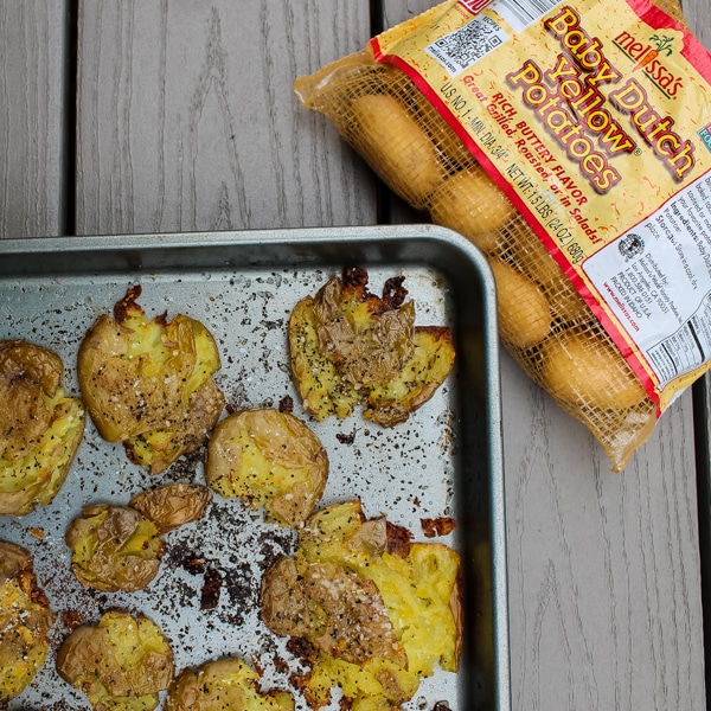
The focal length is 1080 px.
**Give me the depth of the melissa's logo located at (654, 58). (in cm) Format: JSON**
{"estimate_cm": 39.4}

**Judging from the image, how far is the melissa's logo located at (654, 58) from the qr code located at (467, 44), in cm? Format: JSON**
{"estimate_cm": 6.9}

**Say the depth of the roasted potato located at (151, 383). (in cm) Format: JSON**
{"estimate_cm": 40.9}

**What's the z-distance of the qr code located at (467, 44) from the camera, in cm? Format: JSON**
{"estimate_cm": 39.4}

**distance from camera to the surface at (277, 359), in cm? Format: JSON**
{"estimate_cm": 41.7}

